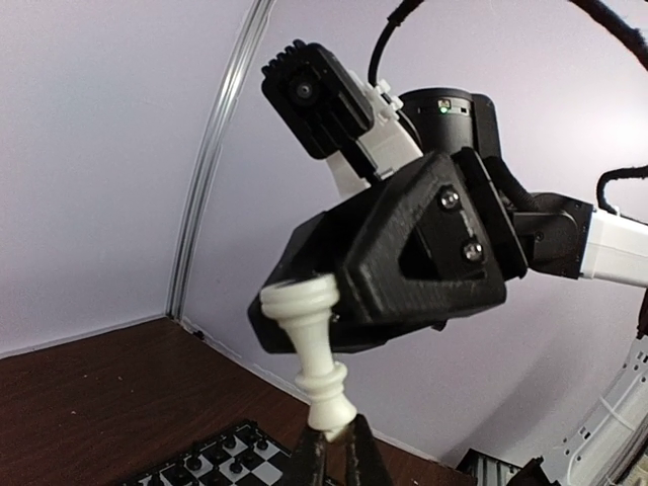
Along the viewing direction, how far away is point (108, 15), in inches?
14.4 in
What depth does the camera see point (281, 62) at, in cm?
13.7 cm
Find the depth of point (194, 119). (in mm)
630 mm
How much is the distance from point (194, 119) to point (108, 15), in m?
0.290 m
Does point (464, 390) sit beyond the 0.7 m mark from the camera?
no
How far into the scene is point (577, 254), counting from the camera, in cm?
19.3 cm
